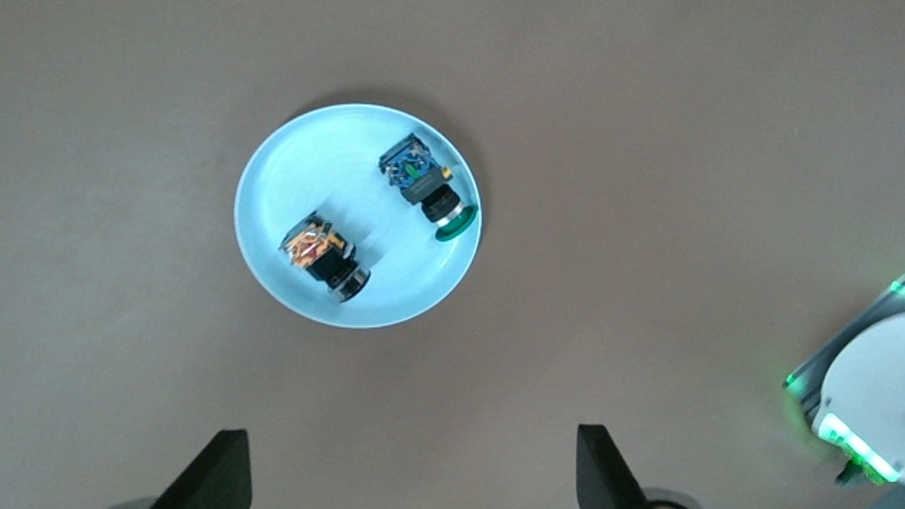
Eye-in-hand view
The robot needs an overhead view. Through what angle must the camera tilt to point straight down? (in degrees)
27
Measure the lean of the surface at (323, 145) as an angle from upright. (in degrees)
88
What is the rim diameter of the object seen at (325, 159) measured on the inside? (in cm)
17.8
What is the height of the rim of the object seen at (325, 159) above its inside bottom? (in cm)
1.8
